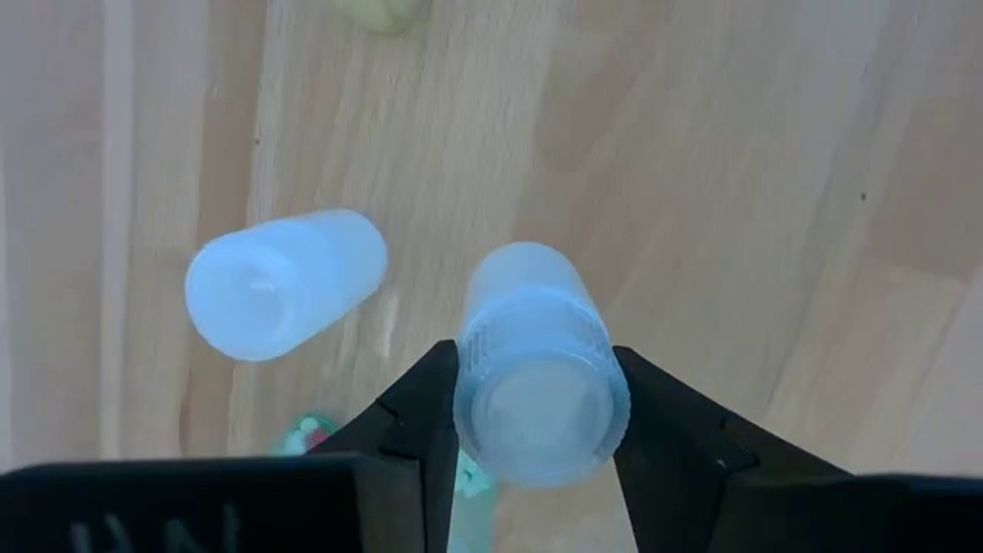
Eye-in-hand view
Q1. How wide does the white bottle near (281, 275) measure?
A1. about 3.2 centimeters

